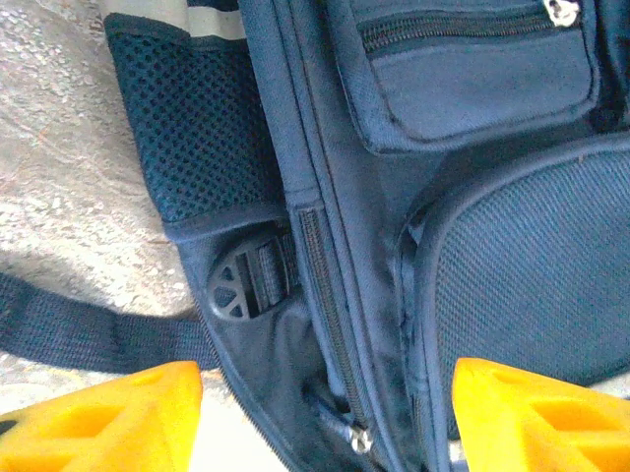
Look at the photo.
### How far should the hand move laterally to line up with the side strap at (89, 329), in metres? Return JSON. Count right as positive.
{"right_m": -0.089}

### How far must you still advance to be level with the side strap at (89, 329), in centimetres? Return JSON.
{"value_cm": 4.5}

